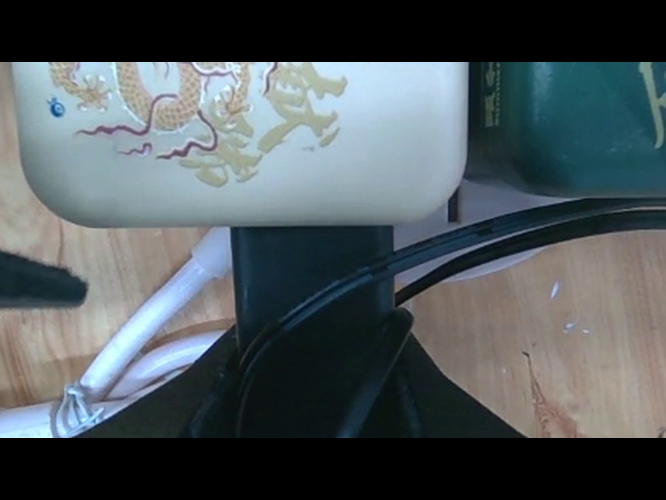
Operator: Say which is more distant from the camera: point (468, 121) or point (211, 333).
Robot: Point (211, 333)
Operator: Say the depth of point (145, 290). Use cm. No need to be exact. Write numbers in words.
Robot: Eighteen centimetres
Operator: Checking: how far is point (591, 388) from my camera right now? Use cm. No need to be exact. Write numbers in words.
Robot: Eighteen centimetres
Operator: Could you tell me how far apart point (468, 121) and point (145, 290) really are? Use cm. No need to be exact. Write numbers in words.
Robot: Eleven centimetres
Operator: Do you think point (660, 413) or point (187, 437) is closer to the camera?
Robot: Point (187, 437)
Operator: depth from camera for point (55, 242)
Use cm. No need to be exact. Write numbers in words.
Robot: Seventeen centimetres
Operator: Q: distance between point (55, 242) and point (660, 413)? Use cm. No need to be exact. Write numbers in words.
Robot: Seventeen centimetres
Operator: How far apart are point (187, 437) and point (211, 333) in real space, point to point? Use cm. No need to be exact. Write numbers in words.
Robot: Nine centimetres
